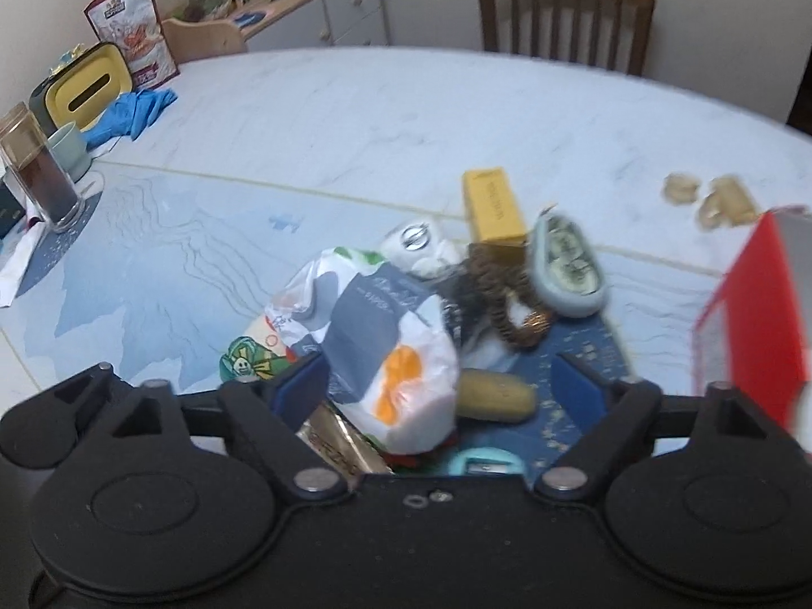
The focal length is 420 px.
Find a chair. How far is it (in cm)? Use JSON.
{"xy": [564, 16], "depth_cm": 95.9}
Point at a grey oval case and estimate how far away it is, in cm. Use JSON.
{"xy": [567, 265], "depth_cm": 26.7}
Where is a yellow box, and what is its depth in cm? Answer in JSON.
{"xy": [494, 208], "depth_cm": 28.7}
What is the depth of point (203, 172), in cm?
41.4
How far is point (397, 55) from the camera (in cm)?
54.3
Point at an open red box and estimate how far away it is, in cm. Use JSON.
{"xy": [756, 327], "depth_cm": 15.3}
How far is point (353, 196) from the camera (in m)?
0.36
